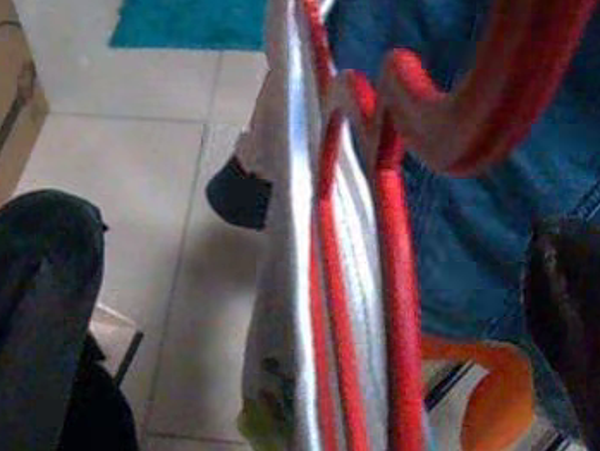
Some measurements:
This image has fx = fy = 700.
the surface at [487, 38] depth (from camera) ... 61 millimeters
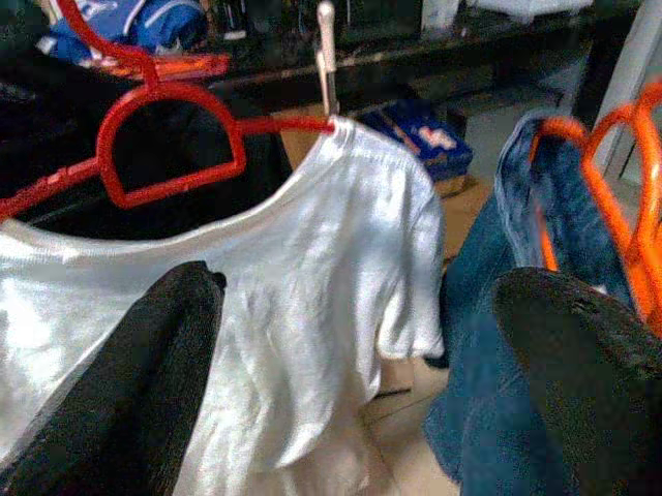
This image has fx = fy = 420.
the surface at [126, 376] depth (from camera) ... 63 millimeters
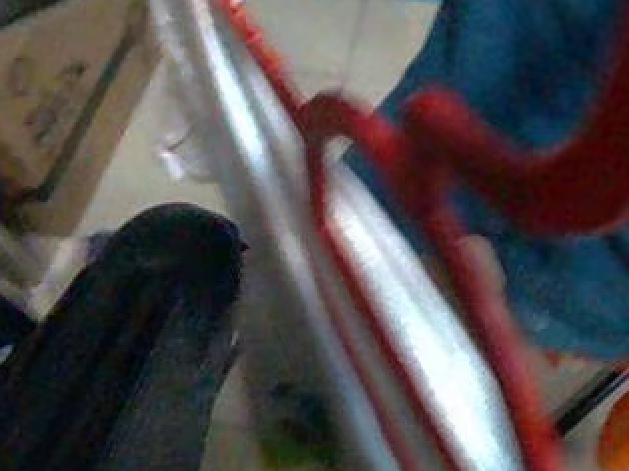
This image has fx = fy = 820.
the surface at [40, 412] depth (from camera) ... 69 millimeters
